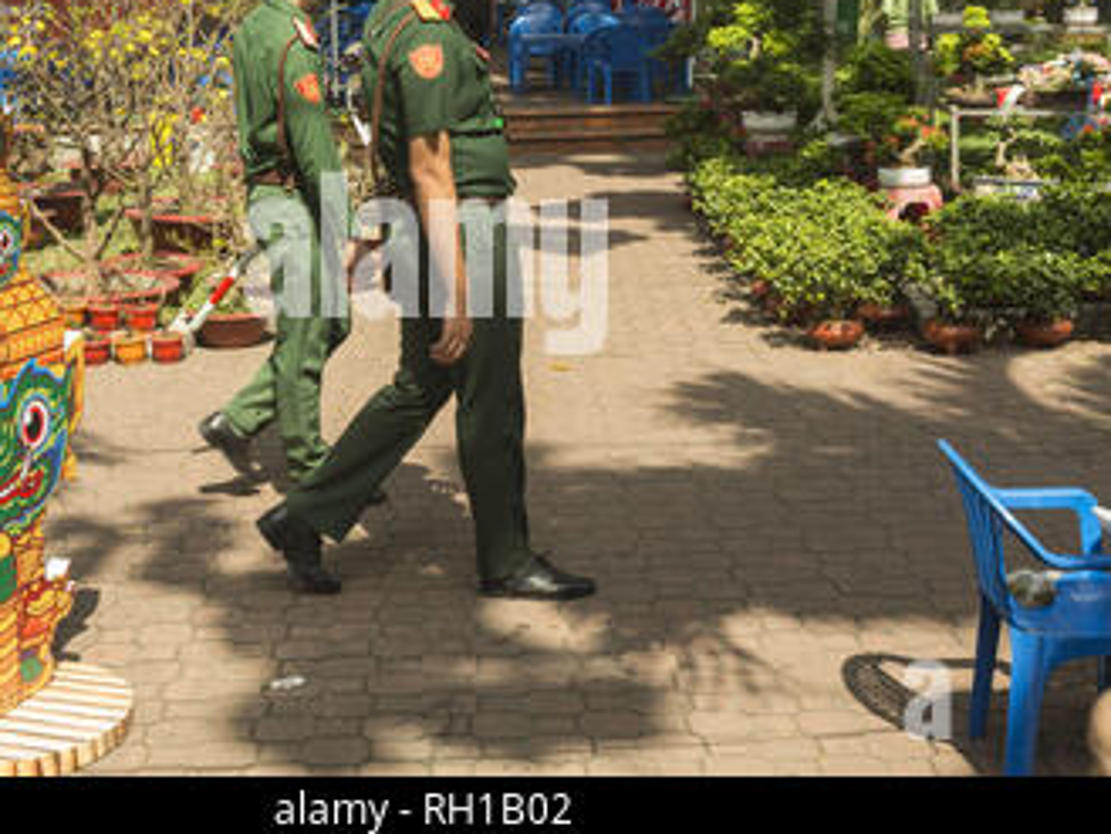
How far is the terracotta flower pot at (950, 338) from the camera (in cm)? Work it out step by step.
Endpoints: (919, 335), (982, 337)
True size ≈ 31.5 cm
Size in pixels = √((982 - 919)² + (337 - 335)²) = 63 px
Focal length ≈ 1690 px
Depth = focal length · true size / size in pixels = 1690 · 31.5 / 63 = 845.0 cm
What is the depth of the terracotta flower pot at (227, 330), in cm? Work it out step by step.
Endpoints: (194, 335), (269, 335)
True size ≈ 39.6 cm
Size in pixels = 269 - 194 = 75 px
Depth = focal length · true size / size in pixels = 1690 · 39.6 / 75 = 892.3 cm
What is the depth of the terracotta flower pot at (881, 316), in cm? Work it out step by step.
Endpoints: (859, 317), (910, 317)
True size ≈ 26.5 cm
Size in pixels = 910 - 859 = 51 px
Depth = focal length · true size / size in pixels = 1690 · 26.5 / 51 = 878.1 cm
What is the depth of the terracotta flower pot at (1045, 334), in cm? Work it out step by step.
Endpoints: (1017, 336), (1074, 331)
True size ≈ 28.8 cm
Size in pixels = √((1074 - 1017)² + (336 - 331)²) = 57 px
Depth = focal length · true size / size in pixels = 1690 · 28.8 / 57 = 853.9 cm
